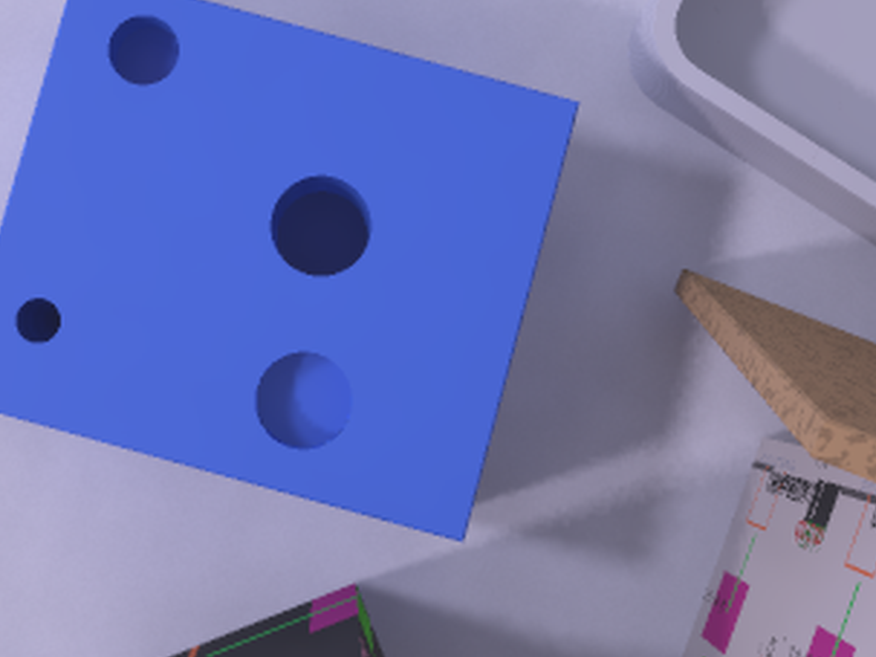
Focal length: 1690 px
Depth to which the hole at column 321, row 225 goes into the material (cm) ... 3.1 centimetres
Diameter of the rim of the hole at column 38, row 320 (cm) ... 0.8 centimetres
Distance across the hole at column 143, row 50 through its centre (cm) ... 1.2 centimetres
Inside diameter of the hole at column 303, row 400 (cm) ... 1.7 centimetres
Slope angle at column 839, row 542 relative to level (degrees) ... 90°
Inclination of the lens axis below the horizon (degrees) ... 87°
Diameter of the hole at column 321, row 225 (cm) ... 1.7 centimetres
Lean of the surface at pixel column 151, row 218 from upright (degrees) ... 90°
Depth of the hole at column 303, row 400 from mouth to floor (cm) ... 0.7 centimetres
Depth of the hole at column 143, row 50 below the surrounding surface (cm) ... 1.2 centimetres
